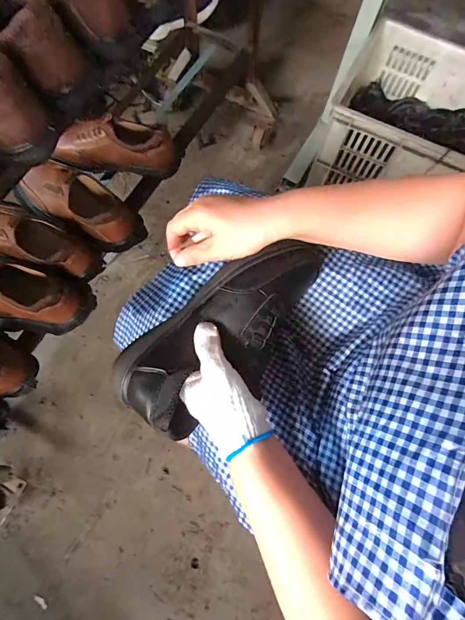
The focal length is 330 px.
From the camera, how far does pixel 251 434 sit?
301mm

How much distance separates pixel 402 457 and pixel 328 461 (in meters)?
0.17

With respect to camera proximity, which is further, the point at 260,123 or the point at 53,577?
the point at 260,123

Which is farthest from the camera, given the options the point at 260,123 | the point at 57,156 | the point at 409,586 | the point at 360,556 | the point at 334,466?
the point at 260,123

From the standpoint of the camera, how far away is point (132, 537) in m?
0.77

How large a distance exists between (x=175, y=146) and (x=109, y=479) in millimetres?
790

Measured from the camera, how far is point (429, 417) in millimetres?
210

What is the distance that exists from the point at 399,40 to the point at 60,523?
1.46 metres

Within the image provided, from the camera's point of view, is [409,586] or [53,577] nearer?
[409,586]

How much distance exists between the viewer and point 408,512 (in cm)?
18.8

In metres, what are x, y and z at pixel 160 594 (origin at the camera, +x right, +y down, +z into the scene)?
(-0.165, 0.651, 0.749)

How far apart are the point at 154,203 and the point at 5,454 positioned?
2.597ft

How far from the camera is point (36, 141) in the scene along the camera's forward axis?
38.4cm

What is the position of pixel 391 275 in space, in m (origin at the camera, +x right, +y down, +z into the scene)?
(0.210, -0.046, 0.433)

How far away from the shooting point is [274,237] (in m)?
0.34

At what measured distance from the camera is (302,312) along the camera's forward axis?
1.529ft

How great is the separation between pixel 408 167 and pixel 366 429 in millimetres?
743

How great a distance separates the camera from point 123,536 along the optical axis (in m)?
0.77

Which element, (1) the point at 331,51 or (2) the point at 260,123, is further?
(1) the point at 331,51

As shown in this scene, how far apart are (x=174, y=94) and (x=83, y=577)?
1.37 meters

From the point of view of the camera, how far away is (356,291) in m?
0.44

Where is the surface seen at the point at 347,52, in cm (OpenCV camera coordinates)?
(30.8, -68.9, 87.7)

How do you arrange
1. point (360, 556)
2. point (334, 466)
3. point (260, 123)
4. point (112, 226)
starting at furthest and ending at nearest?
point (260, 123) > point (112, 226) > point (334, 466) > point (360, 556)
